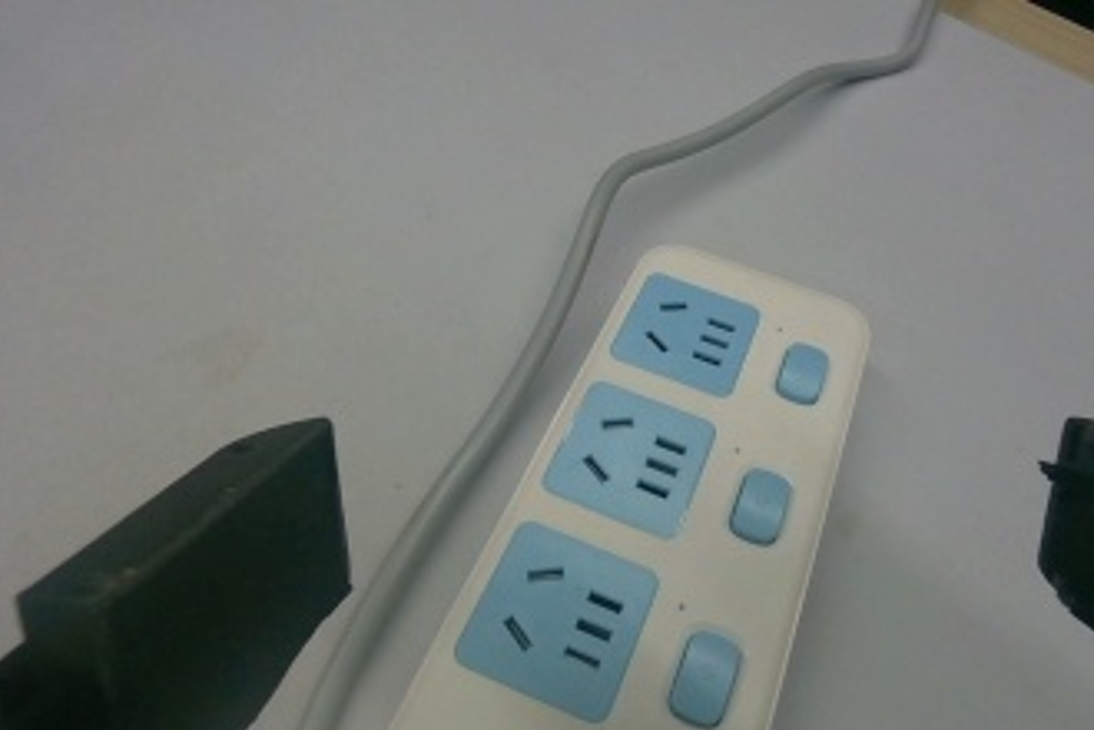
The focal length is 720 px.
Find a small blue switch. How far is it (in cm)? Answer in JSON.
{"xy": [701, 695], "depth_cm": 14.5}
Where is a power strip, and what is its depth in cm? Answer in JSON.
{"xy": [598, 685], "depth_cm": 14.6}
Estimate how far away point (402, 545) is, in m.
0.182
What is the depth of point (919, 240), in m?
0.268
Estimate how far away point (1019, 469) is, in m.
0.217
